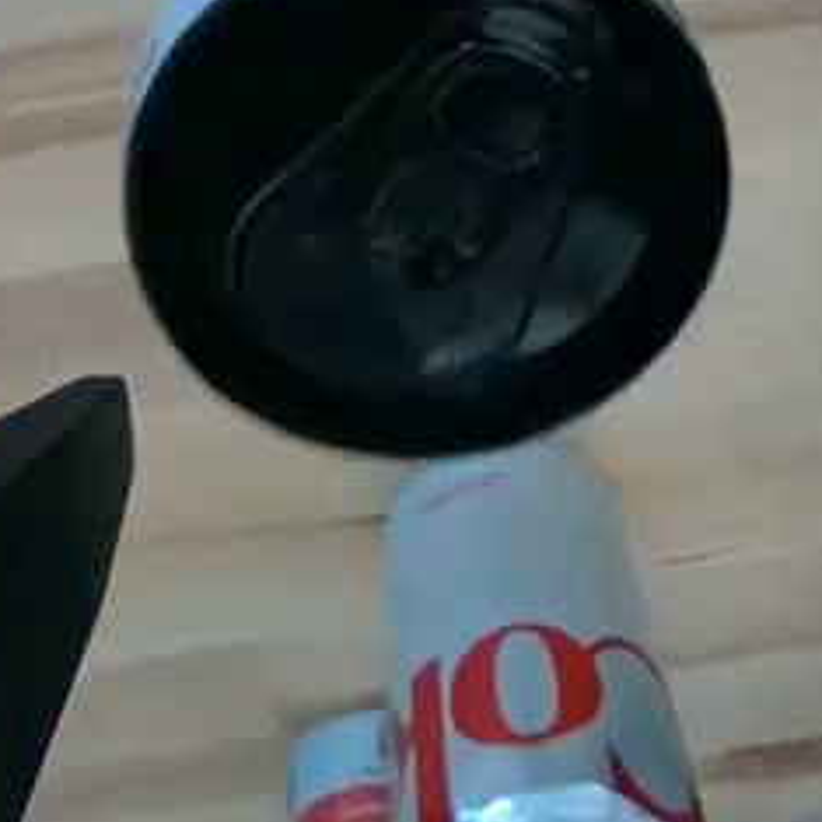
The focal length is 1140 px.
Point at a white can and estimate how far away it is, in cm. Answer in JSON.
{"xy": [543, 757], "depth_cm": 22.7}
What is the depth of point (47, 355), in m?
0.296
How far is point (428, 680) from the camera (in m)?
0.256
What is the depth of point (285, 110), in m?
0.111
